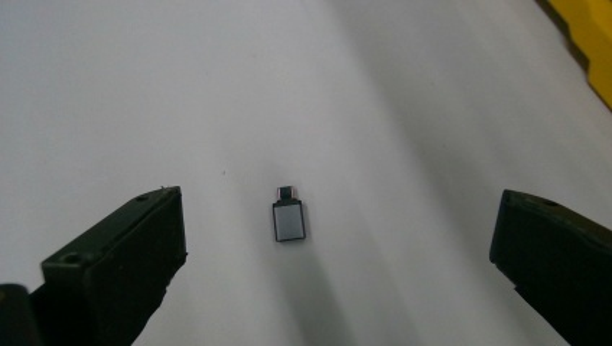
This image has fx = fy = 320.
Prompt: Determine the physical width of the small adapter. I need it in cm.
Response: 1.4cm

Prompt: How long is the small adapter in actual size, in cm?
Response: 2.6cm

